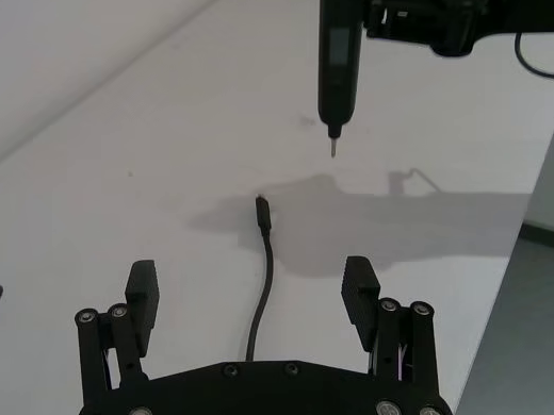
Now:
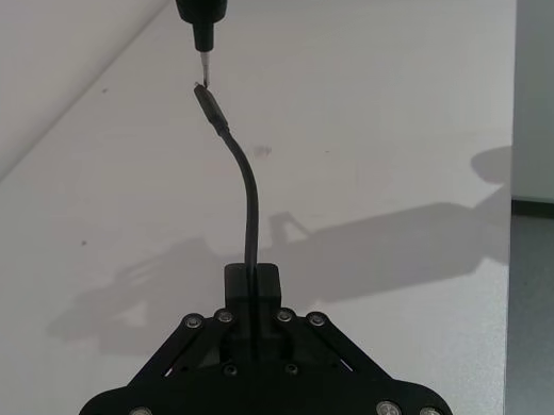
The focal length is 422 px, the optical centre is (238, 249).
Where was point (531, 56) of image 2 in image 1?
out of view
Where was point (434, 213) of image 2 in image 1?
[457, 200]
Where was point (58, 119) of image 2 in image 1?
[129, 64]
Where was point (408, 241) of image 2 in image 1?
[426, 219]
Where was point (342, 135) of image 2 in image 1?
[389, 118]
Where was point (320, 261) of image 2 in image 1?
[340, 223]
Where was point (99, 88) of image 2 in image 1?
[172, 42]
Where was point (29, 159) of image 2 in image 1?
[98, 95]
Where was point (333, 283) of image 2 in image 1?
[348, 244]
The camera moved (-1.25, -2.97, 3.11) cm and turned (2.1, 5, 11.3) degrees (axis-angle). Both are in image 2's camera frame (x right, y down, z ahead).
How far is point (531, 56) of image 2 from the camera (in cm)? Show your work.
Match in image 1: out of view, so can't triangulate
Depth ≈ 95.0 cm
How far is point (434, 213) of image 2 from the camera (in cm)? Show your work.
Match in image 1: (457, 200)
Lens distortion: small
With the camera's turn undone = (457, 200) rotated by (-2.1, -5, -11.3) degrees = (400, 181)
Disparity in x = 400 - 434 = -34 px
Pixels from centre = 400 - 238 = 162 px
Depth = (focal length × move right - pixels from centre × move ahead) / disparity = (422 × (-1.25) - 162 × 3.11) / (-34) = (-527.5 - 503.82) / (-34) = -1031.32 / (-34) = 30.3 cm
